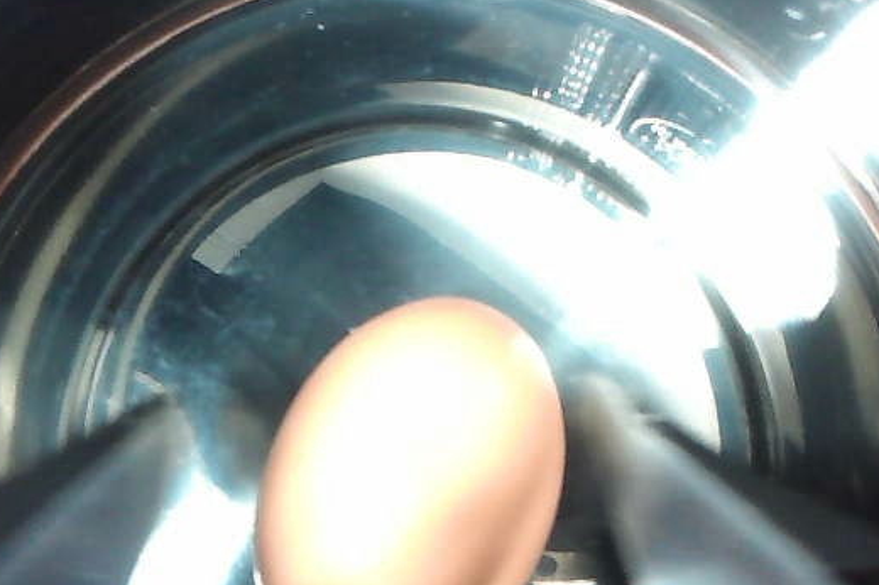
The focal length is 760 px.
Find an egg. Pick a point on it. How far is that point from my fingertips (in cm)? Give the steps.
Where the fingertips would meet: pixel (393, 408), depth ≈ 13.4 cm
Egg: pixel (411, 487), depth ≈ 10.1 cm
Ahead = object depth - fingertip depth = 10.1 - 13.4 = -3.3 cm
Right of the fingertips ≈ 0.2 cm
Down from the fingertips ≈ 0.4 cm
Distance = √(ahead² + right² + down²) = √((-3.3)² + 0.2² + 0.4²) = 3.3 cm
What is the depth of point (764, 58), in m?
0.13
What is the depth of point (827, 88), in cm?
12.3
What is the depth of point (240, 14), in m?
0.14
